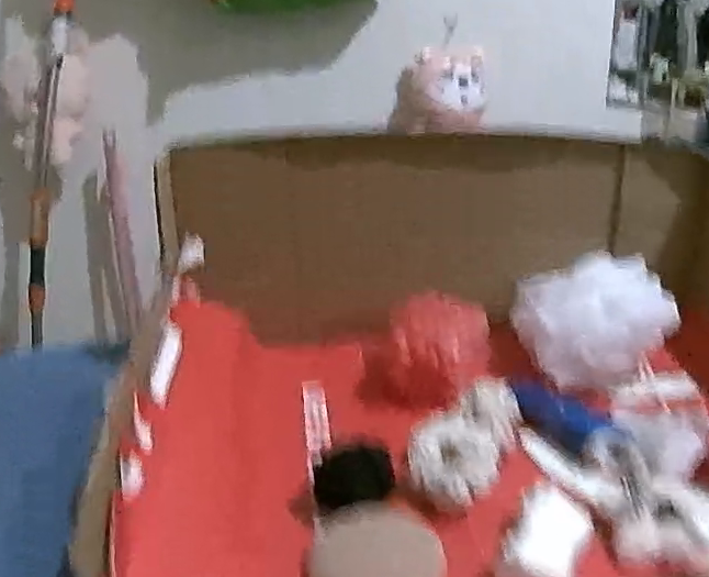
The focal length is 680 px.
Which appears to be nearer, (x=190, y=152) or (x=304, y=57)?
(x=190, y=152)

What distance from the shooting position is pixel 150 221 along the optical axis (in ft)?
4.191

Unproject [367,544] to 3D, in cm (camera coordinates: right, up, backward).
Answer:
(0.4, -10.0, -25.4)

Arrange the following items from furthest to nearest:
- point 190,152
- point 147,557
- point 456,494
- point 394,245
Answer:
point 394,245
point 190,152
point 456,494
point 147,557

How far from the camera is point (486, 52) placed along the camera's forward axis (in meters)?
1.228

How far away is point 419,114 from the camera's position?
1.210 meters

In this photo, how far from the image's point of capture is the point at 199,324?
38.7cm

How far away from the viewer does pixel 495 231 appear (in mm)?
421

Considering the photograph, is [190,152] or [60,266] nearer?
[190,152]

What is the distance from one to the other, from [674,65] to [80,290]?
129.2 centimetres

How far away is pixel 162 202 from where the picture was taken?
0.375m

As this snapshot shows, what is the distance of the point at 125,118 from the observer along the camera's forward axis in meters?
1.200

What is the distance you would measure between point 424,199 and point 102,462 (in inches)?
10.01

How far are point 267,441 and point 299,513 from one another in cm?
6.0

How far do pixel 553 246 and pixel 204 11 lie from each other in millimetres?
958

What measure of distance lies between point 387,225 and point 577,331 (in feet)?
0.429

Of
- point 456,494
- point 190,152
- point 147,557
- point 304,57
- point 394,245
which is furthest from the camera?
point 304,57

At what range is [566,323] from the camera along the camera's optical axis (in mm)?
364

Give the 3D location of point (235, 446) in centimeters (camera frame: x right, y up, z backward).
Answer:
(-5.9, -7.5, -31.9)

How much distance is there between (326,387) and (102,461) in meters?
0.180

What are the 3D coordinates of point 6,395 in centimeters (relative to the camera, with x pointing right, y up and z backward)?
(-22.7, -5.9, -39.4)

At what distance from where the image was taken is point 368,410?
36.4 cm
